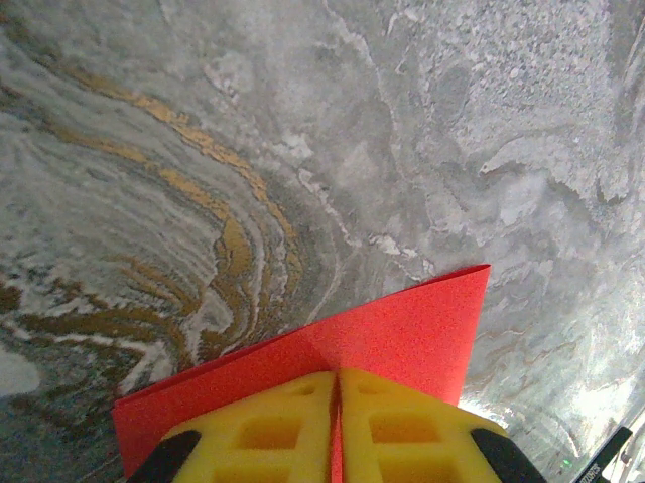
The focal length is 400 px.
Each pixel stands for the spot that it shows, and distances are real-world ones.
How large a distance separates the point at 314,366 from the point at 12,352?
53 millimetres

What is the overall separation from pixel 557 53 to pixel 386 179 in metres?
0.066

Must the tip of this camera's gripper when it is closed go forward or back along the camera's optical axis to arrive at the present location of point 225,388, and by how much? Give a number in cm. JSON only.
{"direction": "back", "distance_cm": 2.0}

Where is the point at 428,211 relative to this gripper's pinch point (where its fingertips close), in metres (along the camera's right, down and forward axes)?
(0.022, -0.042, 0.000)

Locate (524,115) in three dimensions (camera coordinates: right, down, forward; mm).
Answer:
(52, -34, 104)

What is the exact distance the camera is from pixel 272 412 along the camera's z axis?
0.071 meters

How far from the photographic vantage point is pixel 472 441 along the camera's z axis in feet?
0.195

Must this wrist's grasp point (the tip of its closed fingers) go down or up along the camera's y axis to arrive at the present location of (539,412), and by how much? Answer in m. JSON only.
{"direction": "down", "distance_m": 0.055}

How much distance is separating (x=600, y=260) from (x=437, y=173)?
141 millimetres

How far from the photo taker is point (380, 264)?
89 mm

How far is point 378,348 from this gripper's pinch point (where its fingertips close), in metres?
0.015

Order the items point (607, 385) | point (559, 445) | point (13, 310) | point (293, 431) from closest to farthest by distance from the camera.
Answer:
point (13, 310) → point (293, 431) → point (559, 445) → point (607, 385)

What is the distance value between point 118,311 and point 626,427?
55.3cm

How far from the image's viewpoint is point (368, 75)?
2.75 inches

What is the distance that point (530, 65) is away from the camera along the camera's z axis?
0.323 feet

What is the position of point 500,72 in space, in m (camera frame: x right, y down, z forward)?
(0.041, -0.040, 0.092)

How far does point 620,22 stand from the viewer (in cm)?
11.9

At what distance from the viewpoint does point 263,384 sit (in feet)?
0.256

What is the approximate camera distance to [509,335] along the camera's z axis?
147 millimetres

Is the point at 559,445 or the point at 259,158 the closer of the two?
the point at 259,158

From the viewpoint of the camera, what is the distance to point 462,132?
0.091 m

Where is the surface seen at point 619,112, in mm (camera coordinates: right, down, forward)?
(105, -47, 140)

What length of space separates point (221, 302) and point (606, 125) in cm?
14.5

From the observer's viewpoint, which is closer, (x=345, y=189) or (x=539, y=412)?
(x=345, y=189)

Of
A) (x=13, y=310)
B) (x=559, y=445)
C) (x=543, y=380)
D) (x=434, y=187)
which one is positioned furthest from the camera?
(x=559, y=445)

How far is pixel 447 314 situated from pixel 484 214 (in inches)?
1.16

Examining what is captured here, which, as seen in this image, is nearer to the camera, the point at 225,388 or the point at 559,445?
the point at 225,388
